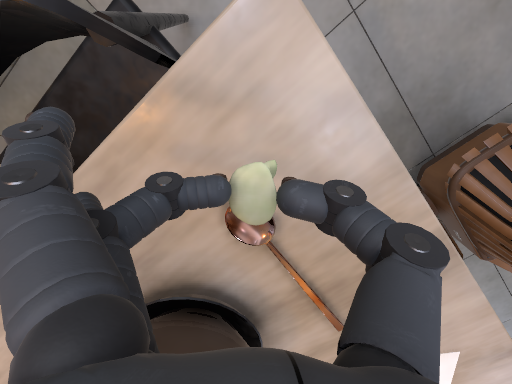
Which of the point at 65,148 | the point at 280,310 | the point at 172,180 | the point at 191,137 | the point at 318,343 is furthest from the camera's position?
the point at 318,343

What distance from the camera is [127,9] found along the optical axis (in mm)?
384

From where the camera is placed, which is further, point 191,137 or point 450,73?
point 450,73

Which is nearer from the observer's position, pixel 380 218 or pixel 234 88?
pixel 380 218

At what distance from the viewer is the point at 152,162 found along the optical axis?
0.20 metres

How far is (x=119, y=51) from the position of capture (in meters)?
0.41

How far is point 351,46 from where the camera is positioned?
801 millimetres

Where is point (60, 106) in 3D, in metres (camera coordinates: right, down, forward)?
(-0.352, -0.154, 0.446)

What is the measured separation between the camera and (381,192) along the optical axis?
0.713 feet

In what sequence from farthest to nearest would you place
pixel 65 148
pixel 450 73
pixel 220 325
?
pixel 450 73 > pixel 220 325 > pixel 65 148

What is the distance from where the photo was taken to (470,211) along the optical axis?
2.443 feet

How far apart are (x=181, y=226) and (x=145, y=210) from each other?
0.14m

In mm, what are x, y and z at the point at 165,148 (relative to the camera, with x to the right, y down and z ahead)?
(-73, -35, 199)

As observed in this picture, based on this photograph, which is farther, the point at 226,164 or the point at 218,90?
the point at 226,164

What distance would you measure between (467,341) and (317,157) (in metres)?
0.32

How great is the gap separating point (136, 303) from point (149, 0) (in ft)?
3.13

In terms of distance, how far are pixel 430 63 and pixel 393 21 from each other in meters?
0.19

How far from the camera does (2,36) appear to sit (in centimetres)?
28.9

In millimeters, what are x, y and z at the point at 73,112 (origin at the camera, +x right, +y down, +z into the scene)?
(-332, -145, 451)

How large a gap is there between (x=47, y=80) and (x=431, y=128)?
1.37 meters

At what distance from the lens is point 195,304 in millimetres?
269

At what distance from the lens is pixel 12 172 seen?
6.5cm

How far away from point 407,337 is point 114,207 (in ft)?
0.33
